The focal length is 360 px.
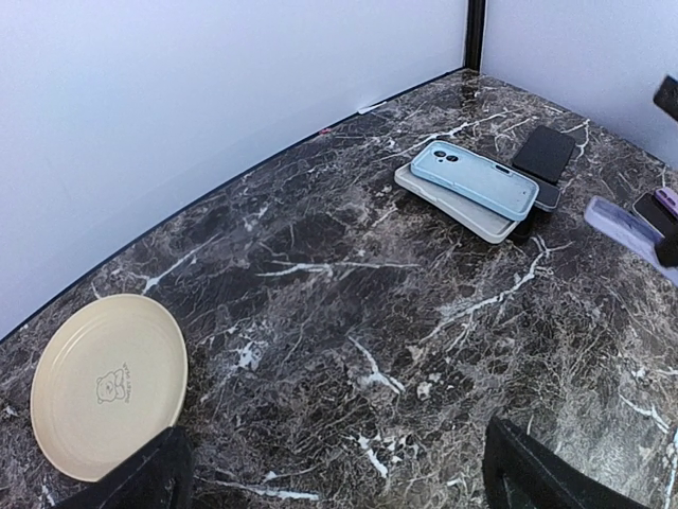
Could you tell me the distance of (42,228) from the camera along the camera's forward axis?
1.188 feet

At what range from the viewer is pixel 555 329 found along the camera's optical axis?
298mm

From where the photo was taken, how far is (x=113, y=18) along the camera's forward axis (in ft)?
0.97

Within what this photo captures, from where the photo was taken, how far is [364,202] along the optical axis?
1.437 feet

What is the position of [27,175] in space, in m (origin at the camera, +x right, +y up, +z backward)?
(-0.357, 0.095, -0.317)

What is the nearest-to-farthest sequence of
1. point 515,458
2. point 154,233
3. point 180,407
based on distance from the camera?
point 515,458 → point 180,407 → point 154,233

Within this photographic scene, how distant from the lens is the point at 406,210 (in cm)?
42.0

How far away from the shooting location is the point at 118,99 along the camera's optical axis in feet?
1.16

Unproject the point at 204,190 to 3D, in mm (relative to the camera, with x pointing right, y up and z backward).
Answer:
(-182, 96, -504)

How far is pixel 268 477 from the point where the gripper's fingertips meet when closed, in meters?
0.20

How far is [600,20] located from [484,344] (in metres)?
0.65

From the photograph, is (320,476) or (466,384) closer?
(320,476)

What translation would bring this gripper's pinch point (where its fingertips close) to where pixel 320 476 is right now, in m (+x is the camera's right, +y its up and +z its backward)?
(-0.010, -0.116, -0.153)

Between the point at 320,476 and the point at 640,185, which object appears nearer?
the point at 320,476

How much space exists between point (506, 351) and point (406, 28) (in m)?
0.58

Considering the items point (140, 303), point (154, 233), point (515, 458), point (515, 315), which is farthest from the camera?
point (154, 233)

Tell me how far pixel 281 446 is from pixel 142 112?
39.9 centimetres

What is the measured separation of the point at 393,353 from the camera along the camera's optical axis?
309 millimetres

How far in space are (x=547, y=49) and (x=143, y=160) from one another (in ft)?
2.55

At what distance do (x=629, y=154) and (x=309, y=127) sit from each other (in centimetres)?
56.2

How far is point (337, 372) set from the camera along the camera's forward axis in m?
0.30

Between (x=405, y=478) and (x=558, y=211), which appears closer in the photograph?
(x=405, y=478)

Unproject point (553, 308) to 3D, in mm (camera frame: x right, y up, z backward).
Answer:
(222, -52, -313)

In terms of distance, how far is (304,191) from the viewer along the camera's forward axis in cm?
46.3

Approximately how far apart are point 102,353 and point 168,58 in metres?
0.35

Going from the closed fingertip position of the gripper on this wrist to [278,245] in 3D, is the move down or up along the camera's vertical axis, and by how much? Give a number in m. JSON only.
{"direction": "up", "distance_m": 0.066}

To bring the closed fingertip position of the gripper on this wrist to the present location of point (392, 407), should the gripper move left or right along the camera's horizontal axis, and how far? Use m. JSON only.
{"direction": "right", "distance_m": 0.048}
